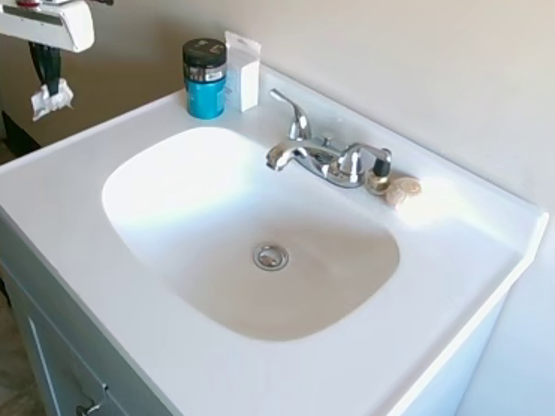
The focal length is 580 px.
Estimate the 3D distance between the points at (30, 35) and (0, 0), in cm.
7.7
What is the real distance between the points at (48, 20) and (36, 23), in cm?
2.8
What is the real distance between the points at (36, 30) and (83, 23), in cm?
9.3
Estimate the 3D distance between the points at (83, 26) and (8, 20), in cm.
15.7
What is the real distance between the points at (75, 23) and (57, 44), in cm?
5.9
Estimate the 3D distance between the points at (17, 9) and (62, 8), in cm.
11.9
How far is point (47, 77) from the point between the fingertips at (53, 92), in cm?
3.6
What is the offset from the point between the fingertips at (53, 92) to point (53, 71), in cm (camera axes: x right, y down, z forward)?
1.1, -3.3, -3.1
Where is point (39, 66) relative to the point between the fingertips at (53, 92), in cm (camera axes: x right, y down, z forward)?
-1.3, -4.1, -2.8
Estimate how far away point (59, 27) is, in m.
0.909
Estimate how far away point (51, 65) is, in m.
0.974
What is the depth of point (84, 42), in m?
0.913
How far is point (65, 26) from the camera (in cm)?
89.9
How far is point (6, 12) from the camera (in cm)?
96.3
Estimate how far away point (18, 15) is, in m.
0.950
